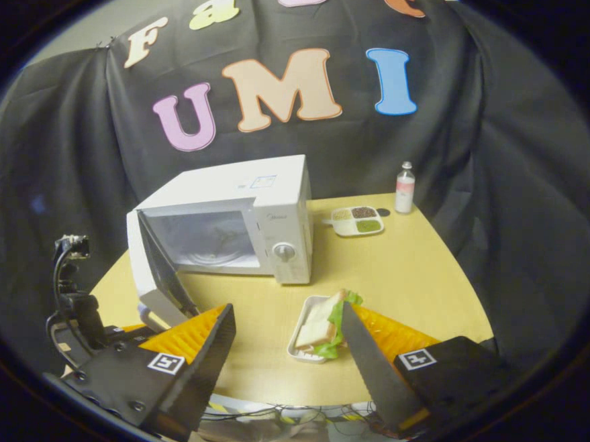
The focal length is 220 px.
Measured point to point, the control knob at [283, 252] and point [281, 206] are 113 millimeters apart.
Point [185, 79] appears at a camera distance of 572 millimeters.
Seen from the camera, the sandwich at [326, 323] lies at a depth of 291 millimeters.
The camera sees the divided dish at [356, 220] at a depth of 675 millimeters.
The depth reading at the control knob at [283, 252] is 425 millimeters.
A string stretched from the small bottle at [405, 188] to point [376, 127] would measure 262 millimeters.
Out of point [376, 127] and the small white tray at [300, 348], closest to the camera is the small white tray at [300, 348].
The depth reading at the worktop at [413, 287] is 422 millimeters.
